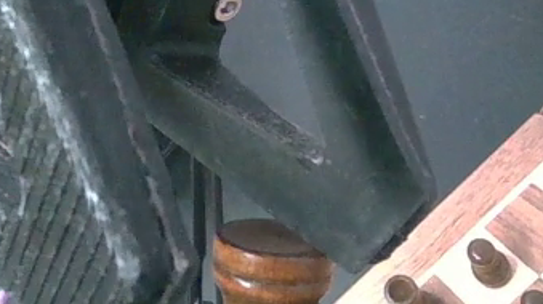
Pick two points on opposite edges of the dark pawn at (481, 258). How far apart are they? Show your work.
True span ≈ 2.2 cm
Opposite edges: (468, 245), (505, 282)
Span in the image = √((505 − 468)² + (282 − 245)²) = 52 px
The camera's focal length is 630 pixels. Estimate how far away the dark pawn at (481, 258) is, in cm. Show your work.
Distance = focal length × true span / span in the image = 630 × 2.2 / 52 = 26.7 cm
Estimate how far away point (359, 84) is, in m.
0.079
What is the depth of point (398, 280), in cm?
25.2
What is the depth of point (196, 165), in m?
0.396
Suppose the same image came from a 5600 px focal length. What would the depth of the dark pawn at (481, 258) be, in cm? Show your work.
Distance = focal length × true span / span in the image = 5600 × 2.2 / 52 = 236.9 cm
